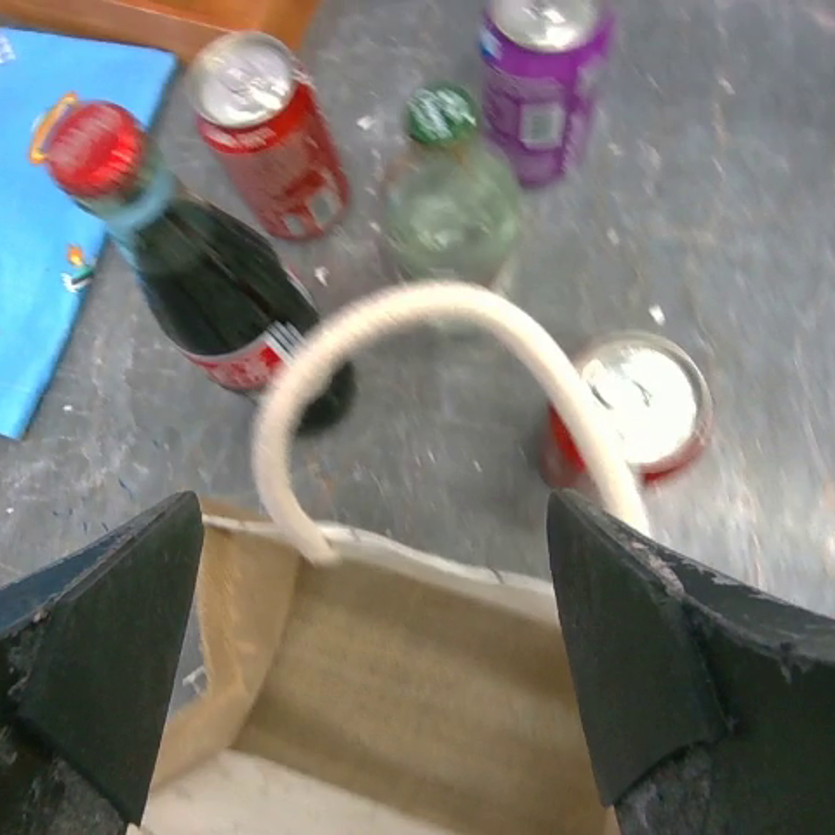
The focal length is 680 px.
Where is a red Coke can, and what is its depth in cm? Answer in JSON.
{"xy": [260, 120], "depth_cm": 32.9}
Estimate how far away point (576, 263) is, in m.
0.405
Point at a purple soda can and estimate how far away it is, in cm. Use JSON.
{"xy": [547, 47], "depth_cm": 31.4}
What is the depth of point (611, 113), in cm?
42.4
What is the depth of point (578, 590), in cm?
12.3
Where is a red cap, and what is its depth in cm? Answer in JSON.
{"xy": [94, 148], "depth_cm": 17.8}
